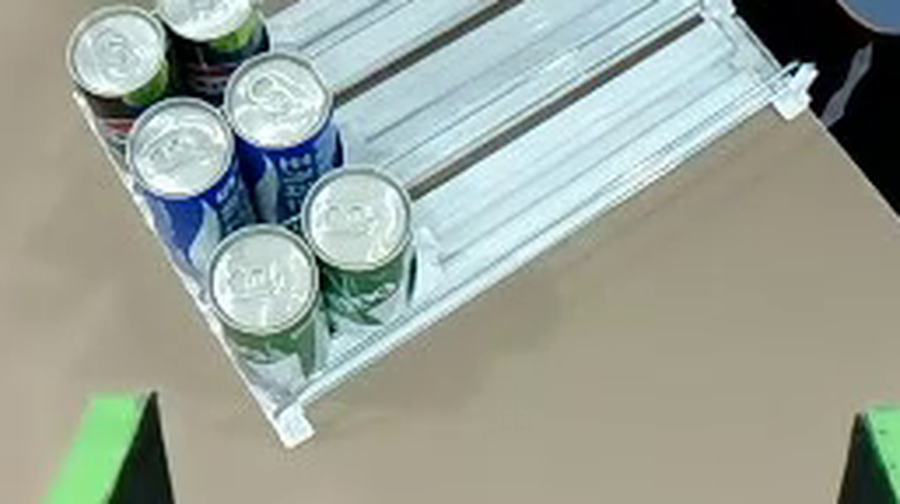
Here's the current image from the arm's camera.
[request] Which way would a fan aimed from the green can located at (358,225) at the blue-and-white can located at (180,145) push the air, left or right as seen by the camera?
a: left
b: right
[reply] a: left
[request] Suppose a pointer is wrongly resting on the green can located at (358,225) instead of the blue-and-white can located at (180,145). To fix it, should it slide left or right in the picture?
a: right
b: left
[reply] b: left
[request] With y growing downward, would a filter keeping objects whose y is greater than the y of the green can located at (358,225) keep the blue-and-white can located at (180,145)?
a: yes
b: no
[reply] b: no
